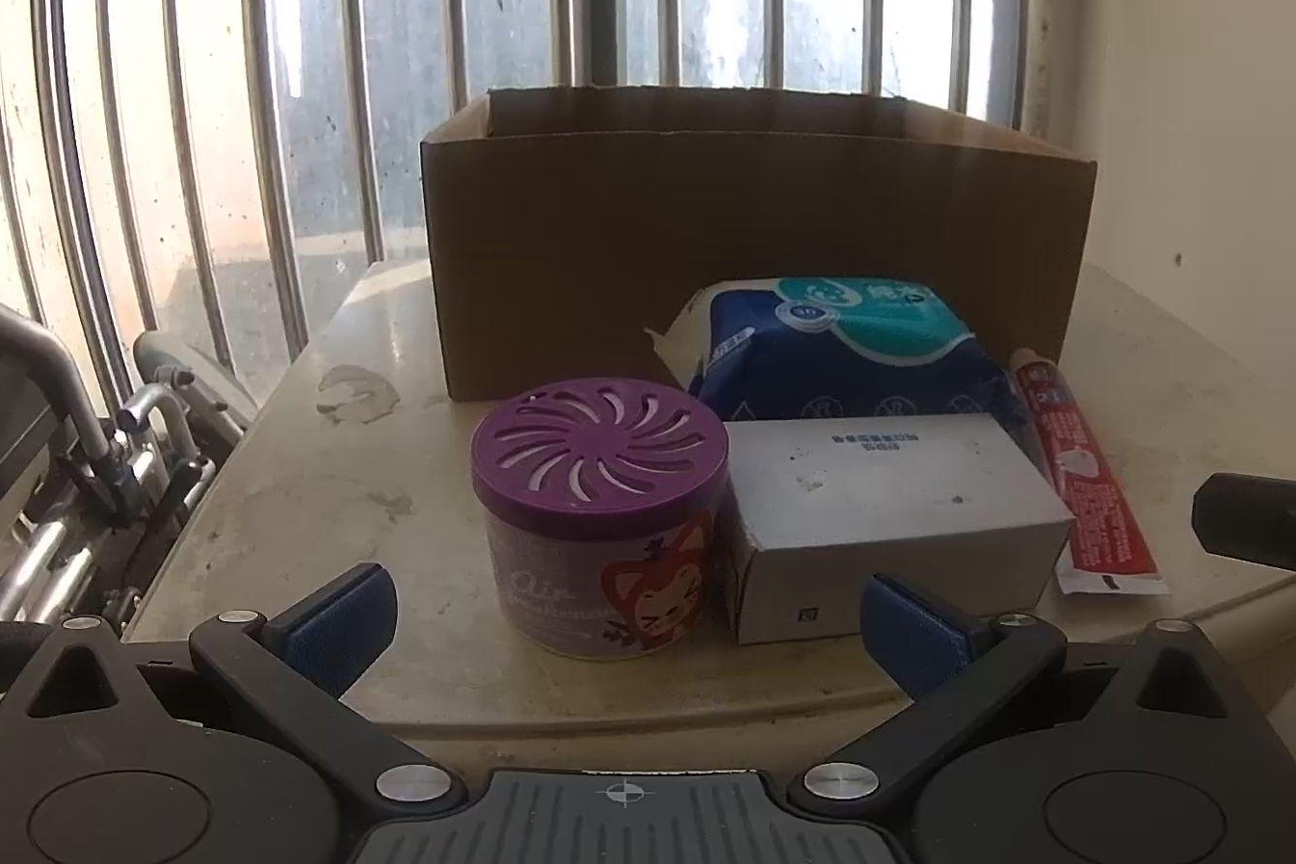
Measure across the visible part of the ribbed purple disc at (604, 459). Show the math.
Physical size ≈ 6.4 cm
Edge pixels: (471, 459), (727, 459)
Apparent size = 727 - 471 = 256 px
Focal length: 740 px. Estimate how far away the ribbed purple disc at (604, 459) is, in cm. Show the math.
Distance = focal length × physical size / apparent size = 740 × 6.4 / 256 = 18.5 cm
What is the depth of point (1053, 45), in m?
0.744
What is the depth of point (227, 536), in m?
0.226
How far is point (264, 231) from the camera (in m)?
0.797
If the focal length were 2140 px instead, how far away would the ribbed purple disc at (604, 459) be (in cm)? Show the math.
Distance = focal length × physical size / apparent size = 2140 × 6.4 / 256 = 53.5 cm
